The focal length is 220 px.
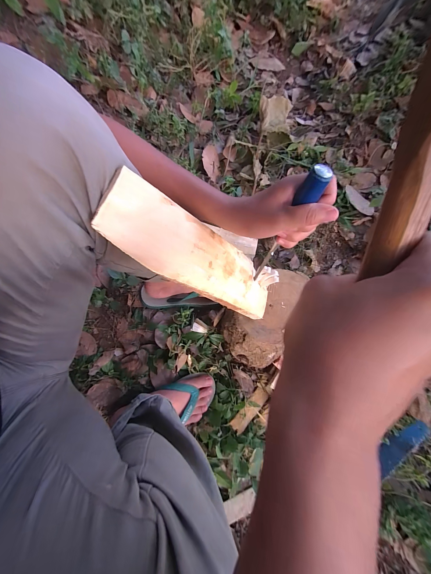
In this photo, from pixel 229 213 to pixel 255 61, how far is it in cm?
107.7

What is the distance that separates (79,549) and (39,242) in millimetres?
233

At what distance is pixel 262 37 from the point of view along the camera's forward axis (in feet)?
3.020

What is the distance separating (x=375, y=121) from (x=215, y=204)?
2.951 feet

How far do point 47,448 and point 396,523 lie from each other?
70.2cm

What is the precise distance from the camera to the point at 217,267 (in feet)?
1.064

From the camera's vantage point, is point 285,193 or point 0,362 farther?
point 0,362

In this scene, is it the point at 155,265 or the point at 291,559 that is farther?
the point at 155,265

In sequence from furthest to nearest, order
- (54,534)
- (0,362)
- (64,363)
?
(64,363), (0,362), (54,534)

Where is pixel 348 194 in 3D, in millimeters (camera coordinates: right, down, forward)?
(431, -299, 712)

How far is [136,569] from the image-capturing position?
0.464 ft

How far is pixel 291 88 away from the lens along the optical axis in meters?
0.882

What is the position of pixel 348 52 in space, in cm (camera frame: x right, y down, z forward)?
(55.2, -97.3, 91.1)

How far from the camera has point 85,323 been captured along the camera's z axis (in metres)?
0.553

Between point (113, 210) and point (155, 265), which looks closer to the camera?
point (113, 210)

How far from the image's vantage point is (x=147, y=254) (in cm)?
24.4

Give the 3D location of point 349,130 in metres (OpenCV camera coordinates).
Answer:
(0.482, -0.562, 0.788)

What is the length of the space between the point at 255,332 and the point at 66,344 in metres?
0.352

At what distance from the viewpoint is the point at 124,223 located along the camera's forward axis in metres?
0.219

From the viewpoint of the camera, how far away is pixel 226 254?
0.342m

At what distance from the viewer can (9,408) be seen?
0.975 feet

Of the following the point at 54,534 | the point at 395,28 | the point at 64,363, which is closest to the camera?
the point at 54,534

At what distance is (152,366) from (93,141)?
1.602ft
